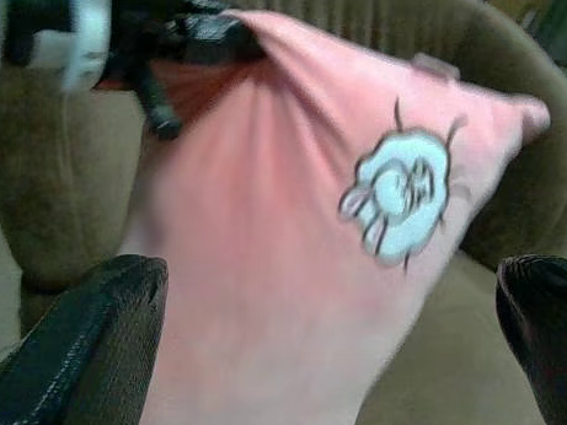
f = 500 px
Need to know how much deeper the point at (19, 10) is than the point at (547, 285). No need to be exact. roughly 13 cm
in the picture how much farther away the point at (340, 388) is than the point at (250, 148)
No need to be exact. roughly 6 cm
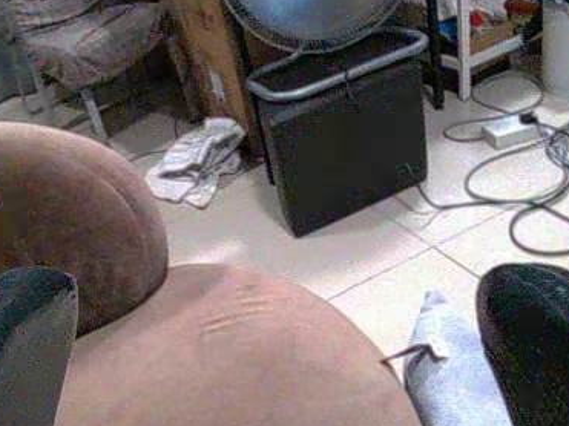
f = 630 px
Need to know how much deeper the point at (404, 236) is than the point at (132, 173). No need to be exact. roughly 62 cm
in the picture how much farther away the point at (215, 199) is than the point at (100, 379)
No need to be exact. roughly 102 cm
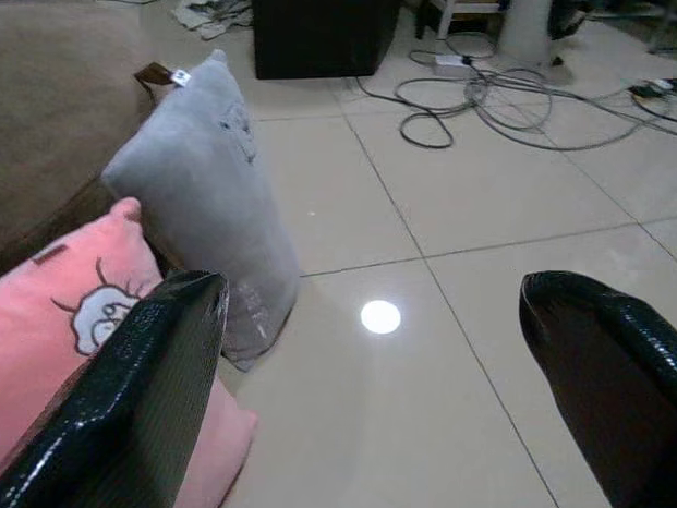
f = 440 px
Need to know how much deeper the point at (413, 302) is than the point at (115, 288). No need to be exact. roughly 42 cm
in the picture how much farther away the point at (630, 242) is than the point at (29, 177)
No need to be exact. roughly 56 cm
